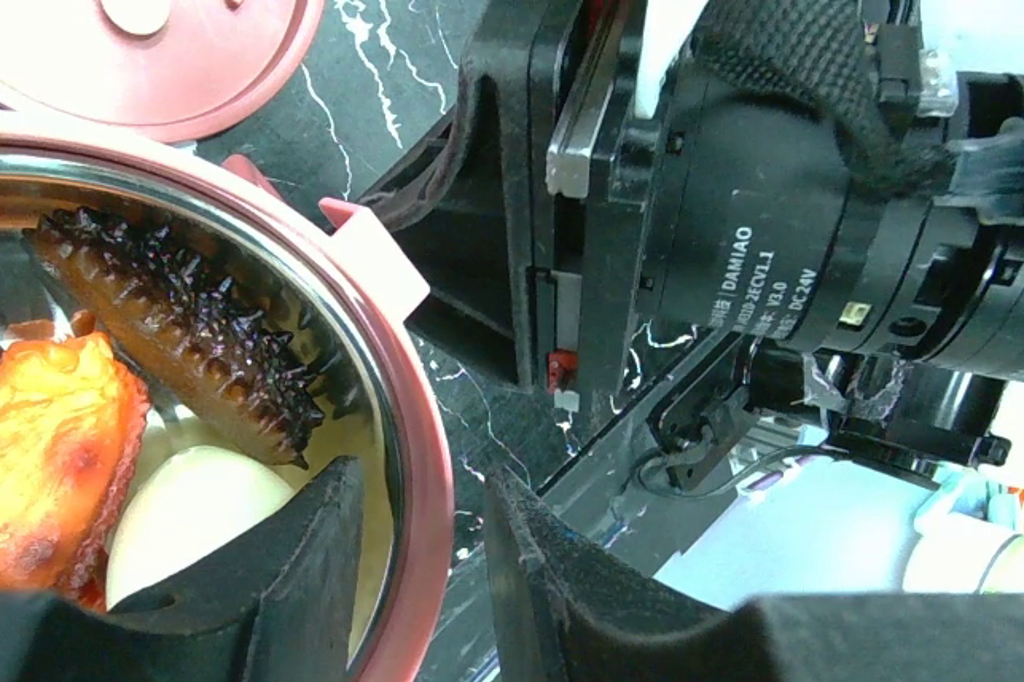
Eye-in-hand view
### The food at pixel (153, 290) is how far from the camera?
(a) 0.03 m
(b) 0.06 m
(c) 0.13 m
(d) 0.01 m
(c) 0.13 m

### Pick the nearer of the maroon disc lid and the white egg.
(a) the maroon disc lid
(b) the white egg
(b) the white egg

### how long the food at pixel (153, 290) is?
(a) 0.07 m
(b) 0.11 m
(a) 0.07 m

### how wide is the food at pixel (153, 290), more than 0.01 m?
(a) No
(b) Yes
(b) Yes

